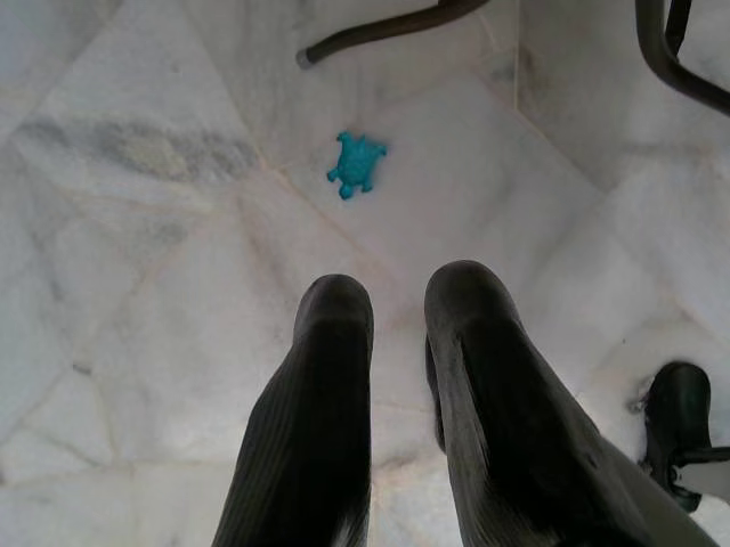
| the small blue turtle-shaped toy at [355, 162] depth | 65.3 cm |
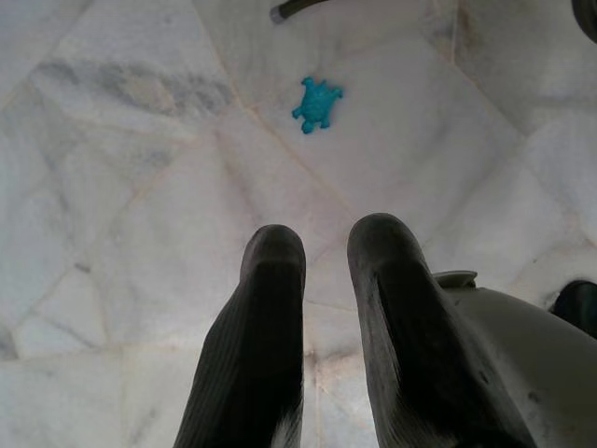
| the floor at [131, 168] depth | 70.4 cm |
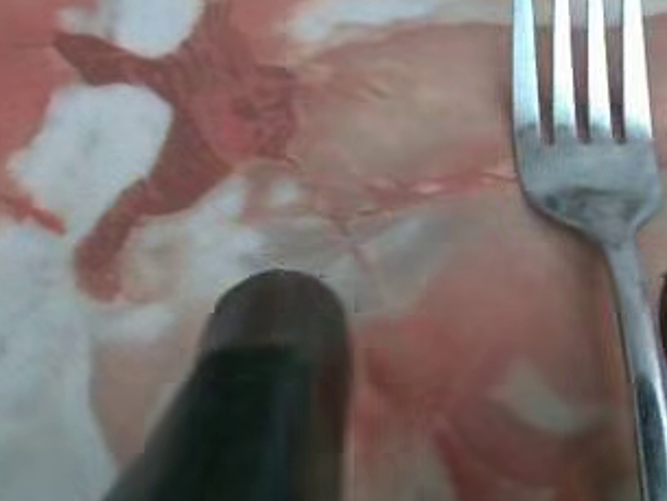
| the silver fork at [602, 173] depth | 14.7 cm |
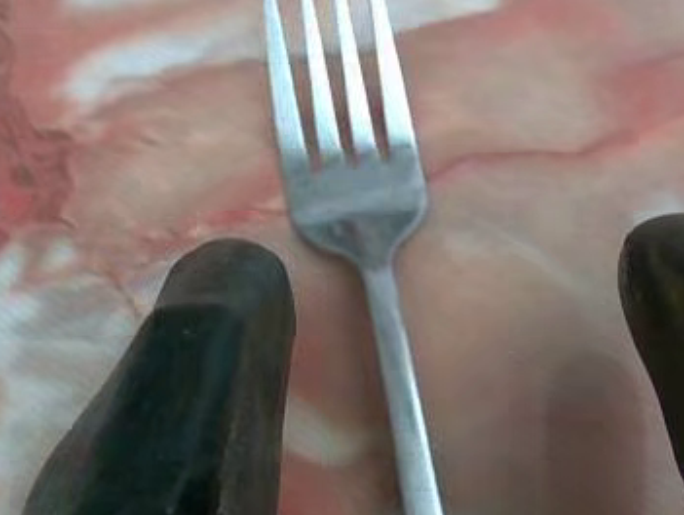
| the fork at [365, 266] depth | 12.5 cm |
